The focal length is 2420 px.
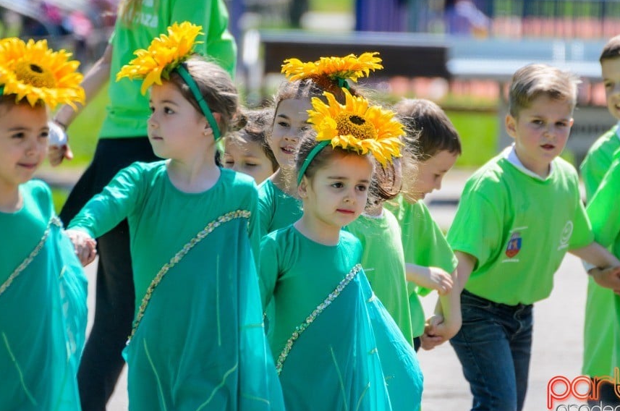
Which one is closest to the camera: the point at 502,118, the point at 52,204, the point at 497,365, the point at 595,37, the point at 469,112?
the point at 52,204

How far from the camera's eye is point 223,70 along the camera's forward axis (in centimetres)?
815

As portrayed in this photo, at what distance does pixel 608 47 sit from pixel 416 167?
2.63m

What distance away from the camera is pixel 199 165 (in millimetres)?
7740

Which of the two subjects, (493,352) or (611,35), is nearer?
(493,352)

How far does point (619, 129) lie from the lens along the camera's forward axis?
1091cm

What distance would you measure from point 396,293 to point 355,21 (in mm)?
29915

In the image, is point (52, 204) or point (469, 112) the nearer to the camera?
point (52, 204)

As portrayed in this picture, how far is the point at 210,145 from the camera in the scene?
309 inches

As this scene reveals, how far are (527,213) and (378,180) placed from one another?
4.34 feet

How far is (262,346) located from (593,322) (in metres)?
3.19

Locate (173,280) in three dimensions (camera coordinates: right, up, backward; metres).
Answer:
(-0.43, -0.23, -7.52)

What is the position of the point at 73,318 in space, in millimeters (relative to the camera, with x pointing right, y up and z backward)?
(-733, -349, -7496)

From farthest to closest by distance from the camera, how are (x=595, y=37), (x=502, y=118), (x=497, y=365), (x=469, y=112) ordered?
(x=595, y=37) > (x=469, y=112) > (x=502, y=118) > (x=497, y=365)

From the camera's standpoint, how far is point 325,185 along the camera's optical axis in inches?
307

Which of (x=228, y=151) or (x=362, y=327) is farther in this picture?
(x=228, y=151)

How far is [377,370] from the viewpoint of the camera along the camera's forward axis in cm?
798

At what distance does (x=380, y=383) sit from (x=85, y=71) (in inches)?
1186

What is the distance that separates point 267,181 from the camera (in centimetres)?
856

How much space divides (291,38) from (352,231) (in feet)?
56.8

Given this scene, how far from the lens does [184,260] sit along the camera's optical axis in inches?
297

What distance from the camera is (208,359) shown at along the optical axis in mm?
7517

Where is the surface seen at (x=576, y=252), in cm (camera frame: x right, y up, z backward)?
(110, -20, -998)
